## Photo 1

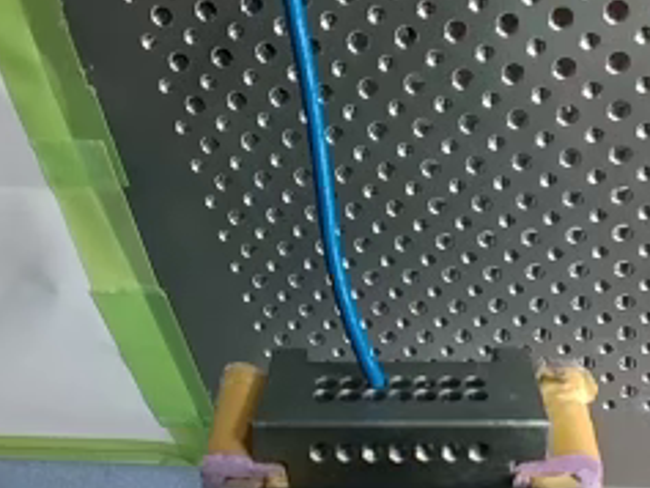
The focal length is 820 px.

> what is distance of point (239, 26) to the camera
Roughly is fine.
348 mm
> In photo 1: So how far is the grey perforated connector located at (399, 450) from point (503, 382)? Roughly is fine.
20 mm
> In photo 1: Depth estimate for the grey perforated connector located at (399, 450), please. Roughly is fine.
121 mm
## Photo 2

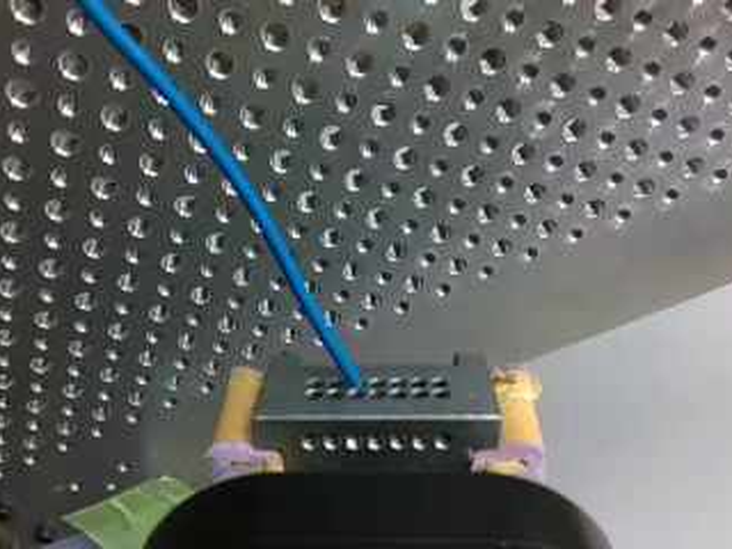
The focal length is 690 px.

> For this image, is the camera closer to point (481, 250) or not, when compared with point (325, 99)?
no
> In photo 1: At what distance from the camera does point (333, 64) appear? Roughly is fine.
344 mm
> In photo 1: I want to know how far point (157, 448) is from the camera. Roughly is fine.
545 mm
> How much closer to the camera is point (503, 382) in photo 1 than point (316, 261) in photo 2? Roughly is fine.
159 mm
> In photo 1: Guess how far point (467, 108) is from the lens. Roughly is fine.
340 mm
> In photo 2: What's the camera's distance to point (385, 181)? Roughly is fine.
260 mm
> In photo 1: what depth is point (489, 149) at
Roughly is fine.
348 mm
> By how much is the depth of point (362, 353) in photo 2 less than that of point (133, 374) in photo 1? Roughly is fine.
175 mm
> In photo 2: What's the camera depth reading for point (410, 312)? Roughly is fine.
307 mm
